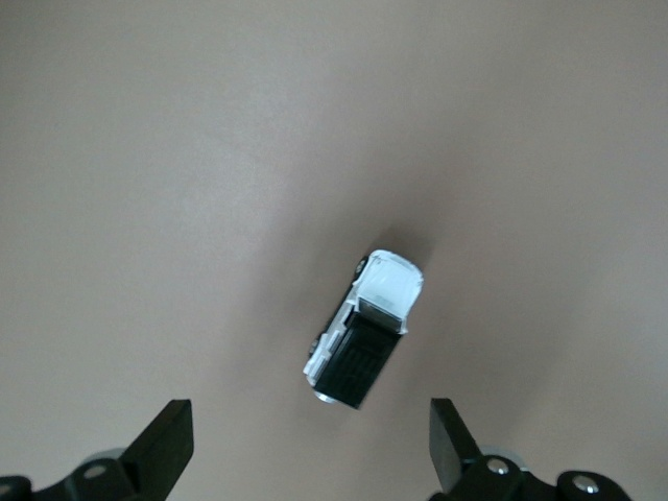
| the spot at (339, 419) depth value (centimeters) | 37 |
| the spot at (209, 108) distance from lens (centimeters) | 32 |
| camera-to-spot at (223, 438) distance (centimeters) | 36 |
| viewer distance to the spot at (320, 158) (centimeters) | 33 |
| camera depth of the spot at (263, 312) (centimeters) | 35 |
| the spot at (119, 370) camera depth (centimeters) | 34 |
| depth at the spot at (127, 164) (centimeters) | 32 |
